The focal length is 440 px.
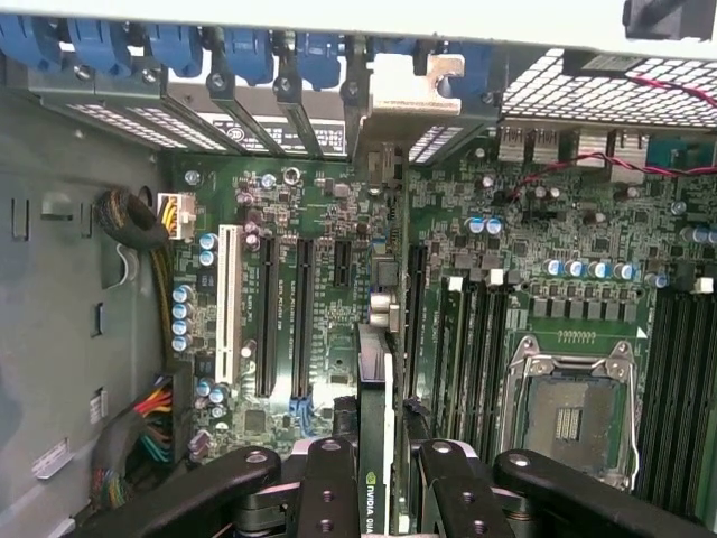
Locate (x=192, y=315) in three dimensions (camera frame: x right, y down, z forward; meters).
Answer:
(-0.093, 0.023, 0.247)

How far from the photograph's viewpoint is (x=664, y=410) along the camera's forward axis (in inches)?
9.99

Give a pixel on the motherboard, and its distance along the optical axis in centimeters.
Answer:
[336,213], 24.5 centimeters

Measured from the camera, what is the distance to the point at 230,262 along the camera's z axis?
23.5 centimetres

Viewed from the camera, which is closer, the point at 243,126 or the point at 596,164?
the point at 243,126

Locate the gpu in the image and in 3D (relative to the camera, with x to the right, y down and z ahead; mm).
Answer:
[373,392], at (5, 36, 135)

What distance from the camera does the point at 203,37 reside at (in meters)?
0.126

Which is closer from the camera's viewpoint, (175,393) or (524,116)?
(524,116)

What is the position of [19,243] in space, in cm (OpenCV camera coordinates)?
(-11.1, -1.0, 14.3)

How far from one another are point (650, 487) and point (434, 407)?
139 mm

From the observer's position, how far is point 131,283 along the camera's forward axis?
0.217m

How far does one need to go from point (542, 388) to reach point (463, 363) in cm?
4.9

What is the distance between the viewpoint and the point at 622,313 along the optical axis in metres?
0.248

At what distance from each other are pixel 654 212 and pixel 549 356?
3.96 inches

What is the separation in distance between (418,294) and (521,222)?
70 mm

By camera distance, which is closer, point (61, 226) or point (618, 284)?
point (61, 226)

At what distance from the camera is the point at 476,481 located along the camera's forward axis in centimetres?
9.1

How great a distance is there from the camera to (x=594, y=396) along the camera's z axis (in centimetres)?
25.4

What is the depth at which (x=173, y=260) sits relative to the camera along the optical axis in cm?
24.5
